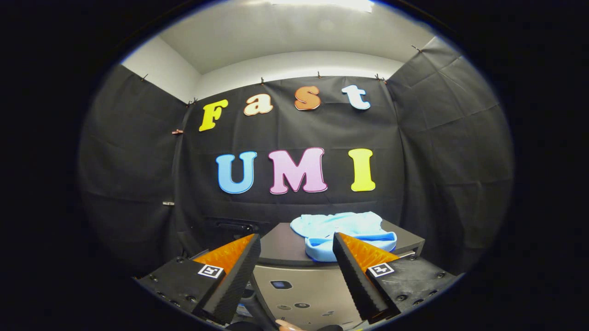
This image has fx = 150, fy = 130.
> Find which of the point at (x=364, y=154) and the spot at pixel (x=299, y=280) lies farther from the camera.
Comparing the spot at pixel (x=299, y=280) and the point at (x=364, y=154), the more distant object is the point at (x=364, y=154).
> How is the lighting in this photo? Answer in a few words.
Bright, lit from overhead
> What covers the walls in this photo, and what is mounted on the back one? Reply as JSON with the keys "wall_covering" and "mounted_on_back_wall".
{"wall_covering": "black cloth", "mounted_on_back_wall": "large colourful letters"}
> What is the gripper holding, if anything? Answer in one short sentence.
The gripper is open and isn't holding anything.
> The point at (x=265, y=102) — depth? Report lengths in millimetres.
The distance from the camera to the point at (x=265, y=102) is 1044mm.
